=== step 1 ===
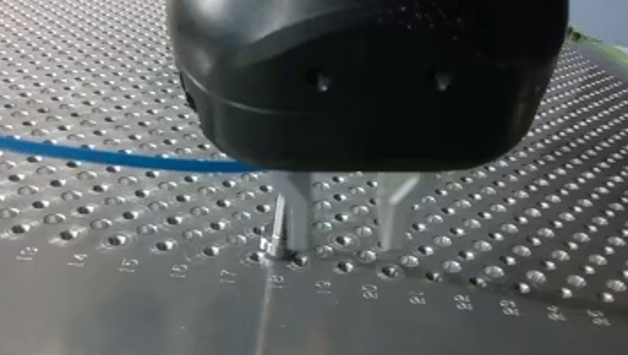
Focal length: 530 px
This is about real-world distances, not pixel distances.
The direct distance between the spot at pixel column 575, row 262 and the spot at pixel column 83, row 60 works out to 36.3 cm.
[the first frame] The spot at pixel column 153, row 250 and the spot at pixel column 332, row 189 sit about 10.7 cm from each other.
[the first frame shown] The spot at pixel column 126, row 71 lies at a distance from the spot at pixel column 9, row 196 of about 18.6 cm.
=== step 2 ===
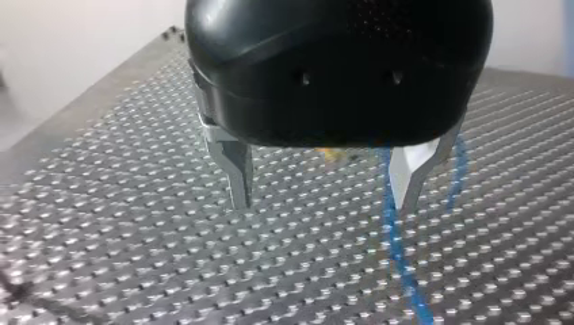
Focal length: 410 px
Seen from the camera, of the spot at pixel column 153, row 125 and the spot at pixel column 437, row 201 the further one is the spot at pixel column 153, row 125.
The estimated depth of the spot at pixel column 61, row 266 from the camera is 32.3 cm.
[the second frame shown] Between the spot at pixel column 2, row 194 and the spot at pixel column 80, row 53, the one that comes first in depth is the spot at pixel column 2, row 194.
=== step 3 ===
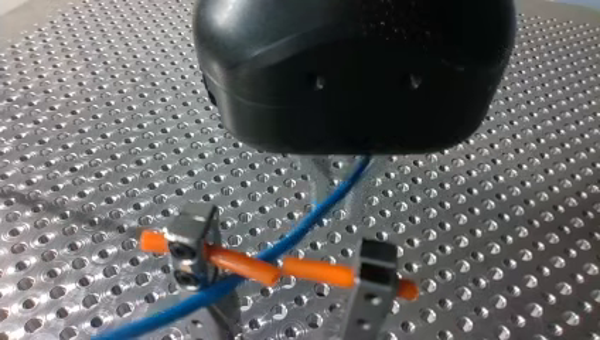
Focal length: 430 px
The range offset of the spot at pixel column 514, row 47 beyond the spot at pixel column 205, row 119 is 13.7 cm.
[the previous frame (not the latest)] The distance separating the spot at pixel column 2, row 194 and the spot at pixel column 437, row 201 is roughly 40.9 cm.
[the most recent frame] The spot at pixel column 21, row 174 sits 30.2 cm from the camera.
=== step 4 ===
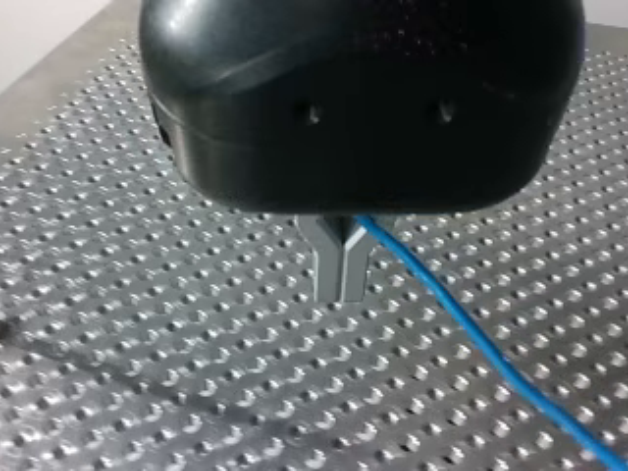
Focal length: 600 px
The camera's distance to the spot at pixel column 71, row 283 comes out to 33.9 cm.
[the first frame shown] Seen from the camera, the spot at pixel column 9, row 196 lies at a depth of 24.5 cm.
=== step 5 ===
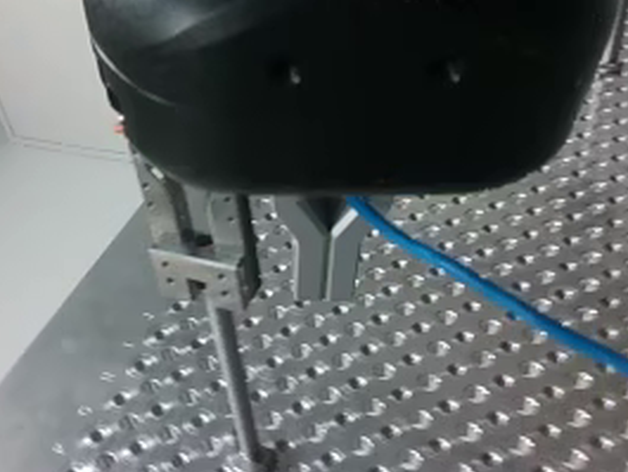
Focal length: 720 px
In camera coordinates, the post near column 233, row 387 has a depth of 26.2 cm.
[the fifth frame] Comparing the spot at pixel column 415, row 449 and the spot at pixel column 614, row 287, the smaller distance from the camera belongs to the spot at pixel column 415, row 449.
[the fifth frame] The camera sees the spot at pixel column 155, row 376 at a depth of 33.7 cm.
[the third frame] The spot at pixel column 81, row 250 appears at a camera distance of 25.9 cm.
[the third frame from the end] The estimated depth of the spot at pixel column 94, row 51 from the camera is 43.2 cm.
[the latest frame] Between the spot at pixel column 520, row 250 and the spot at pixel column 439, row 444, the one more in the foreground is the spot at pixel column 439, row 444.
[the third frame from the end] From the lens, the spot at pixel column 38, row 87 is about 38.2 cm away.
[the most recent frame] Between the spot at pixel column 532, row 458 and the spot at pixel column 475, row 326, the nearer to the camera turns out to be the spot at pixel column 532, row 458.
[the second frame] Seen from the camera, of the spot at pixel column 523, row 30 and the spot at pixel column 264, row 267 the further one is the spot at pixel column 523, row 30.
